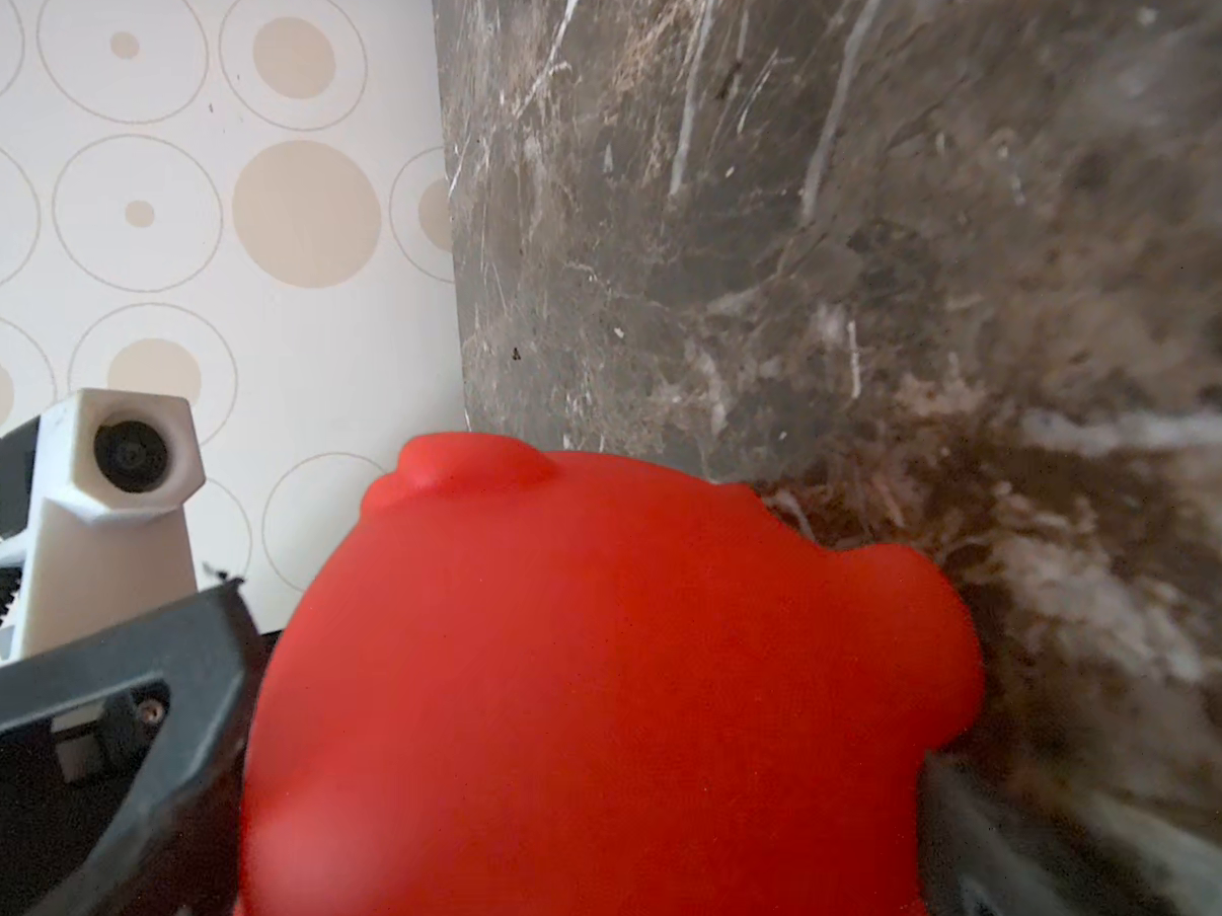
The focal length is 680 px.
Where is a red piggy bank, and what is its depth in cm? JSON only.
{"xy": [600, 720], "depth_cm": 7.9}
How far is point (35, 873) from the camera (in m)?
0.12
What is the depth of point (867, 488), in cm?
11.8
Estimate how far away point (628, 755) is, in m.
0.08
